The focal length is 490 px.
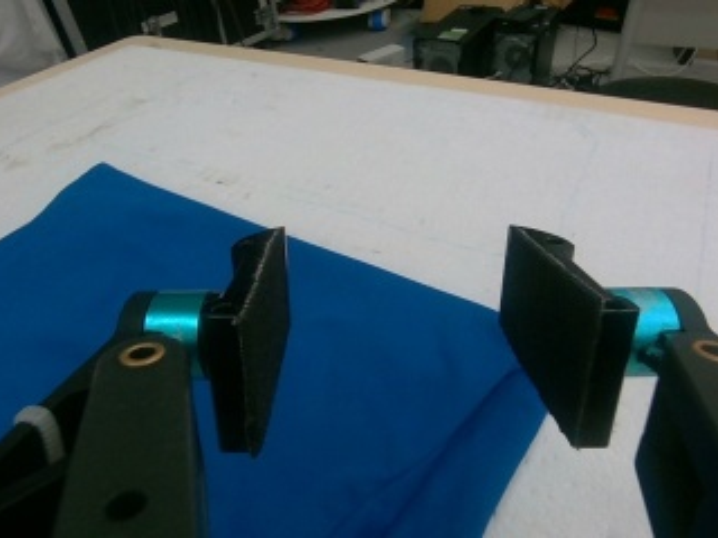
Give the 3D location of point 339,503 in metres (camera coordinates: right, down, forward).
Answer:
(-0.007, 0.085, 0.176)

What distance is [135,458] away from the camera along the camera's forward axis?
52 millimetres

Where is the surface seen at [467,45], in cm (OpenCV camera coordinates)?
(33.7, -69.4, 151.6)

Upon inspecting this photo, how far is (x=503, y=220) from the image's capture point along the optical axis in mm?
295

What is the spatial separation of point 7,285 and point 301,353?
0.192m

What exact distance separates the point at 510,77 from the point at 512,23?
0.162m

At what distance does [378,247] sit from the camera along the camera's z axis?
11.29 inches

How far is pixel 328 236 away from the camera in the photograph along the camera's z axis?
0.298 metres

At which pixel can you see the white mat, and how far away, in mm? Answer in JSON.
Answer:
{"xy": [434, 144], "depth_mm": 371}

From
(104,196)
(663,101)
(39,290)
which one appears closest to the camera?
(39,290)

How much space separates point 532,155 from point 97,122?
396mm

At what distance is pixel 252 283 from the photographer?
0.087 metres

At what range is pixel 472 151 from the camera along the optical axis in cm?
35.9

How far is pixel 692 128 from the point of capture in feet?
1.176

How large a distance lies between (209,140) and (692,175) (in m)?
0.356

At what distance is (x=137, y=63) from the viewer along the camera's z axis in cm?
58.2

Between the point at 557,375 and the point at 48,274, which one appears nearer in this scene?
the point at 557,375

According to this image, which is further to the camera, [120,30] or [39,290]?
[120,30]
